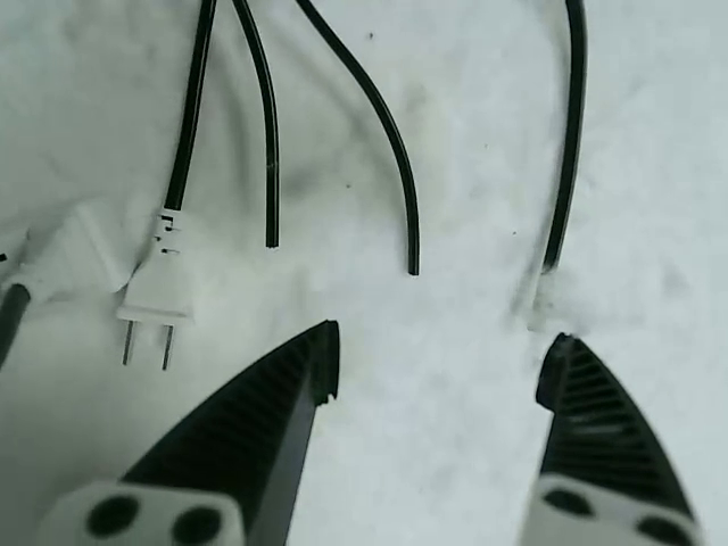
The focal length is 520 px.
From where this photo was taken, how far away is the loose white two-prong plug at (155, 294), in mm? Answer in a sentence.
The camera sees the loose white two-prong plug at (155, 294) at a depth of 180 mm.
Say the depth of the spot at (46, 17). Use mm. Answer in a sentence.
Along the camera's viewing axis, the spot at (46, 17) is 170 mm out.
What's the depth to the spot at (595, 451), in mm? Answer in a sentence.
The image puts the spot at (595, 451) at a depth of 87 mm.
distance from camera to the spot at (36, 499), in mm? Answer in a sentence.
Looking through the camera, the spot at (36, 499) is about 184 mm away.
